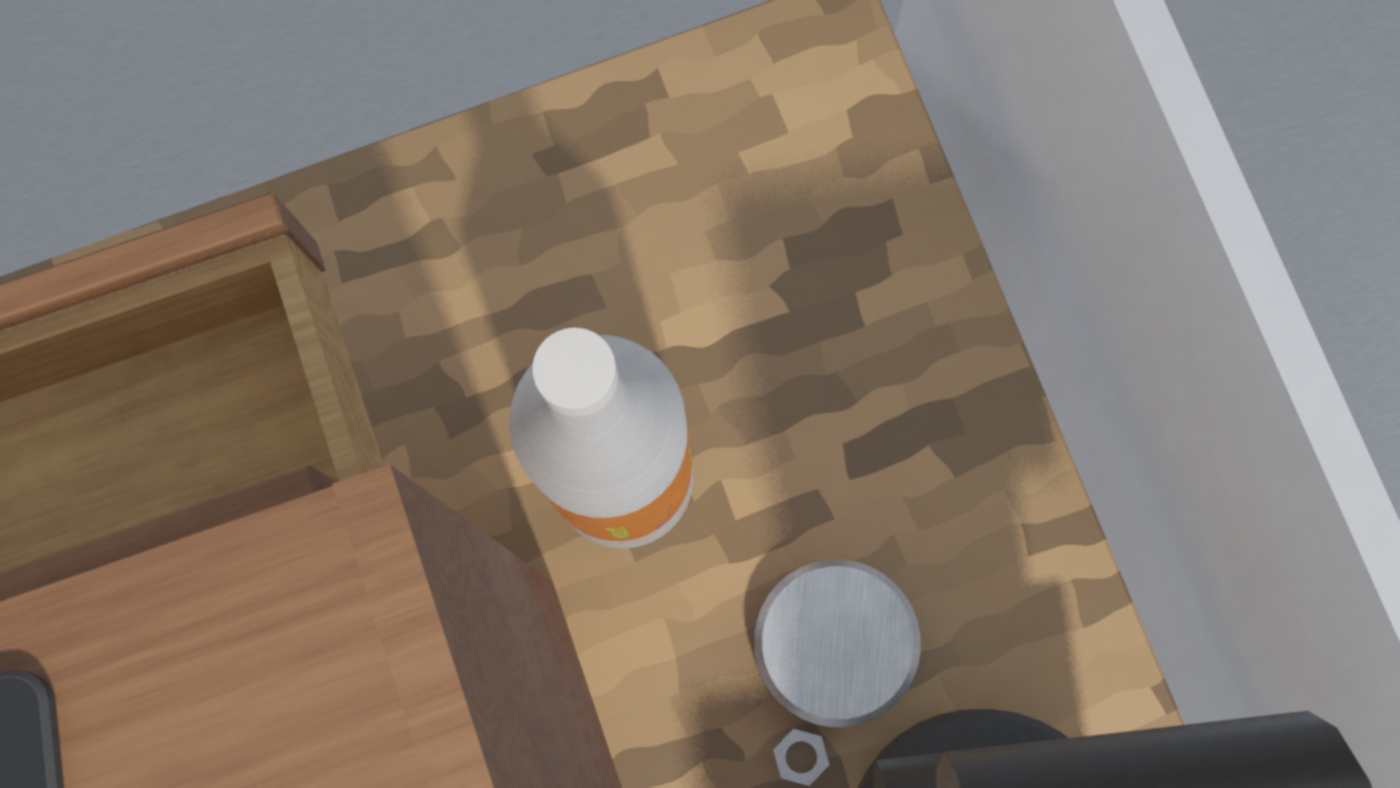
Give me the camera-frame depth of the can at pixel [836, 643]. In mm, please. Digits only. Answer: 860
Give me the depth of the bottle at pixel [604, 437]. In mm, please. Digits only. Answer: 678
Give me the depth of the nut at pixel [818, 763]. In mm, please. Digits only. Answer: 870
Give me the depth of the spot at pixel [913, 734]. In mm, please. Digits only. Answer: 853
